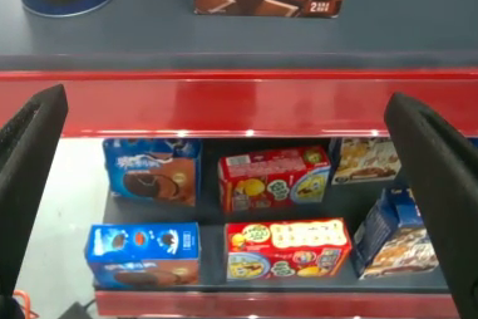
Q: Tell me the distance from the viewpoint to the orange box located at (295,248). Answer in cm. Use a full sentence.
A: The image puts the orange box located at (295,248) at a depth of 46.2 cm.
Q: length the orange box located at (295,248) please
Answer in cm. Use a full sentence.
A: The physical length of the orange box located at (295,248) comes to roughly 14.1 cm.
